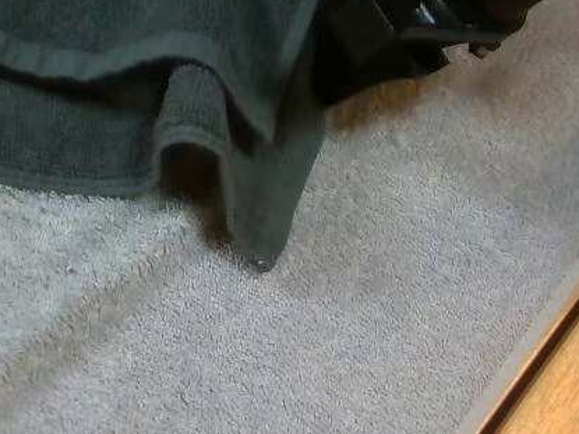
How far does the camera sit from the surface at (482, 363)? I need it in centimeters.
36.2 centimeters.
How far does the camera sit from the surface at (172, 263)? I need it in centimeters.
32.9 centimeters.
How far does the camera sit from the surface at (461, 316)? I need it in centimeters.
36.7 centimeters.
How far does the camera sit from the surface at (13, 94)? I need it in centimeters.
33.0 centimeters.
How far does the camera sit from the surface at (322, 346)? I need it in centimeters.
33.8 centimeters.
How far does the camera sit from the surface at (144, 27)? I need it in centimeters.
33.2 centimeters.
